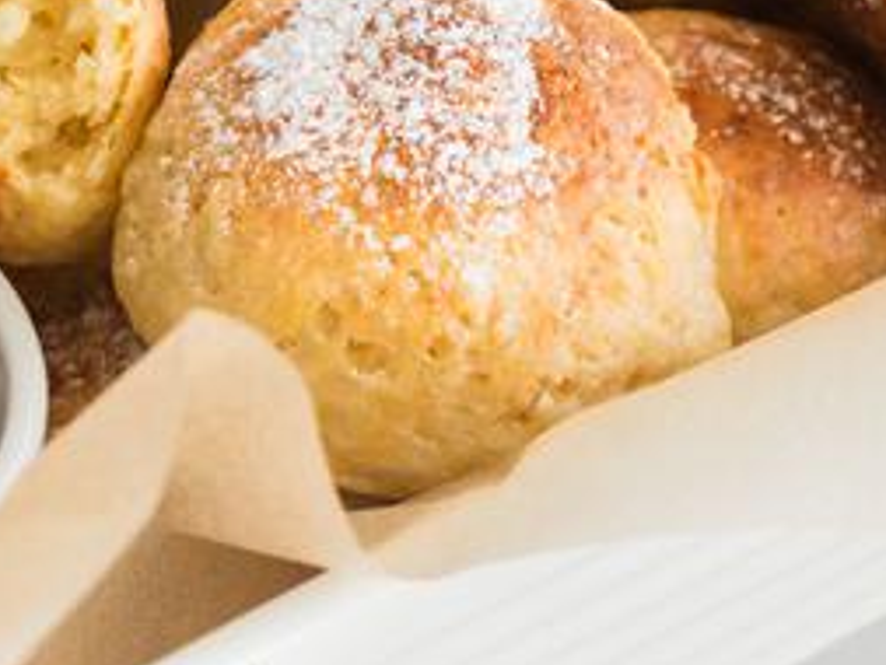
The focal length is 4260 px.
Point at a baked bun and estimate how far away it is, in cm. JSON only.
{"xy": [428, 201], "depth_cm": 42.2}
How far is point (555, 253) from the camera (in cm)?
42.4
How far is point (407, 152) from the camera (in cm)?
42.6
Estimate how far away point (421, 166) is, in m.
0.42
